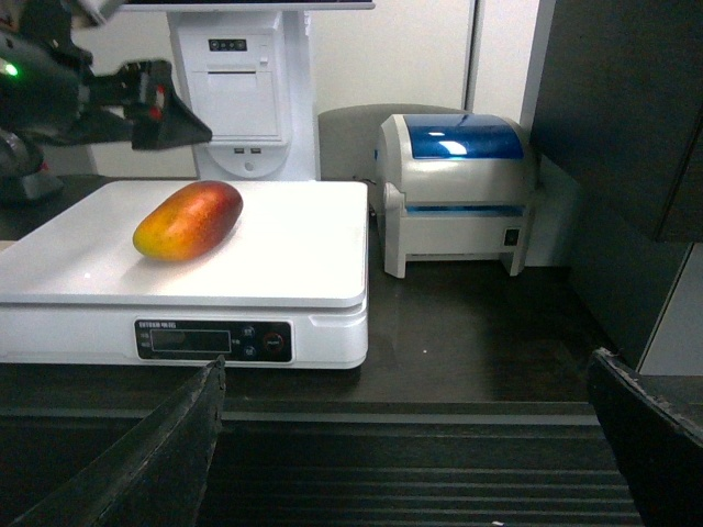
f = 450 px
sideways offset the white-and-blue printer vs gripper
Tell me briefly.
About 9.2 cm right, I think.

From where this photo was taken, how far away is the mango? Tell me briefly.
Looks like 38.5 cm.

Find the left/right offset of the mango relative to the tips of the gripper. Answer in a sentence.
My estimate is 16.0 cm left.

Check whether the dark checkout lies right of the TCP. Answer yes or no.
yes

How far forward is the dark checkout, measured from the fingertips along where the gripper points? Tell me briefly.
29.8 cm or so.

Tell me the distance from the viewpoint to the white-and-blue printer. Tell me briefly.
Roughly 48.8 cm from the viewpoint.

